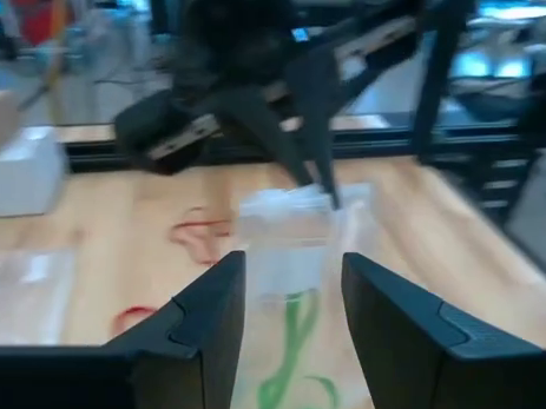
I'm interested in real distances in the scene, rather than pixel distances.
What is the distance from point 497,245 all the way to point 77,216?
0.518 metres

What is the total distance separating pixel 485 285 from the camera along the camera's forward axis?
40.4cm

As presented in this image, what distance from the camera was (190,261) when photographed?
1.376 ft

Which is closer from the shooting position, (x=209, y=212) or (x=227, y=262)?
(x=227, y=262)

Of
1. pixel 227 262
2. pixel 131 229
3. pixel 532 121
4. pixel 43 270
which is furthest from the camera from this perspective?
pixel 532 121

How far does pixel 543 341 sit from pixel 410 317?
37.0 centimetres

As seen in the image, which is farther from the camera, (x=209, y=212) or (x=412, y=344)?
(x=209, y=212)

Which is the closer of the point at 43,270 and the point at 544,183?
the point at 43,270

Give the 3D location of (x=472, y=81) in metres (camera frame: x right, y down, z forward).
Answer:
(0.900, -0.555, 1.748)

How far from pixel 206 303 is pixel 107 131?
26.30 inches

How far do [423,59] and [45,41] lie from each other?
3.570 m

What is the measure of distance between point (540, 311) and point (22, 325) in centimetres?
49.2

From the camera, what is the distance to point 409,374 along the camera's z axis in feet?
0.228

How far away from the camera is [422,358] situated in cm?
6.5

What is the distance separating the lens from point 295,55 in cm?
21.0

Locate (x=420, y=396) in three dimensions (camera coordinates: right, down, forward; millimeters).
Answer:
(25, 33, 66)

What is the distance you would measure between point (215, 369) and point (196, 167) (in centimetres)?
54.4

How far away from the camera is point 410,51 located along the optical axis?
0.236m

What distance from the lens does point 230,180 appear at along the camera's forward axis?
1.844ft

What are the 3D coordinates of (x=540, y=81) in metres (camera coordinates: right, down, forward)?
(0.460, -0.211, 0.667)

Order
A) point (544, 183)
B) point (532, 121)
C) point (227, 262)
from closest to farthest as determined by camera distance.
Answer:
point (227, 262) → point (532, 121) → point (544, 183)

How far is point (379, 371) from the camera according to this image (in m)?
0.082

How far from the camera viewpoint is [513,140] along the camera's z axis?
661 millimetres
